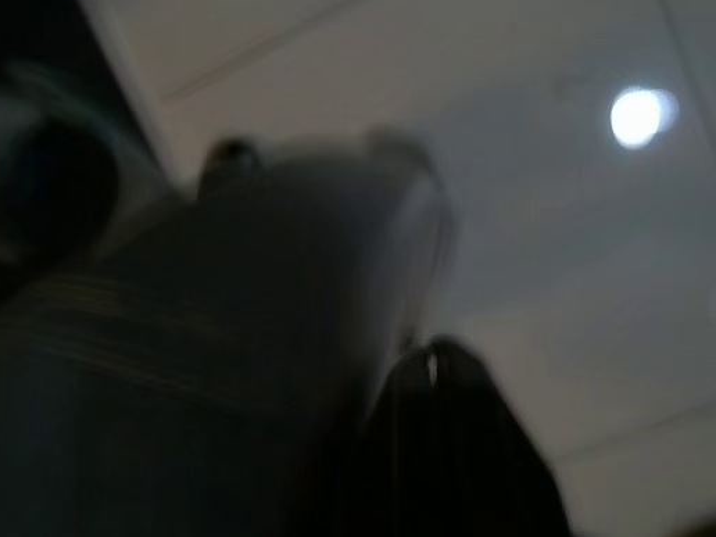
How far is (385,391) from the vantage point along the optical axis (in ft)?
0.28

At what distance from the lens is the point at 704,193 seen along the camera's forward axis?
0.55 metres

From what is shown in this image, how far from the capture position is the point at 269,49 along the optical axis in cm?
57.6

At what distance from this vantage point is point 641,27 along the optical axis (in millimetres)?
525

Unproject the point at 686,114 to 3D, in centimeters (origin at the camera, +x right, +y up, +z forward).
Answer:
(32.9, 15.4, 53.5)

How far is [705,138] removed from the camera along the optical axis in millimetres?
538

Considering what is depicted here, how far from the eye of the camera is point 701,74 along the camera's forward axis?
0.53 m

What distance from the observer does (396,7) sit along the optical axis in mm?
550

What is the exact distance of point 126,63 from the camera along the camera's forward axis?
23.39 inches

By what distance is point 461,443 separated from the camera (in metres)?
0.07
